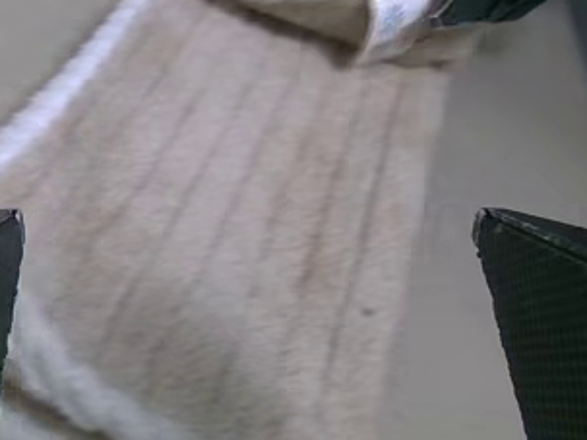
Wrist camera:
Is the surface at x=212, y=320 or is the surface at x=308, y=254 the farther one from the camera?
I think the surface at x=308, y=254.

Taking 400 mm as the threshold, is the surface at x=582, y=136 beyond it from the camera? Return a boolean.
False

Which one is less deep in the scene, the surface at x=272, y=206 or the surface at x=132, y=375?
The surface at x=132, y=375 is closest.

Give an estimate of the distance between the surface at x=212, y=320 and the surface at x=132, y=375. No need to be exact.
The distance is about 26 mm.

